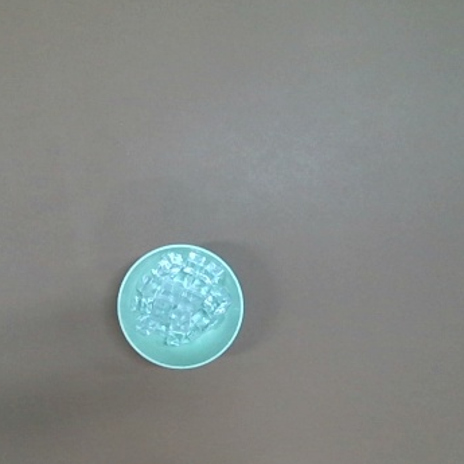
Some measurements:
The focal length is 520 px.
To grasp the ice, what opening width is needed? Tell me briefly.
11 centimetres or so.
I'd like to know the width of the bowl. Tell me briefly.
roughly 14 centimetres
Guess how far the ice is from the lens. Tell me briefly.
I'd say 58 centimetres.
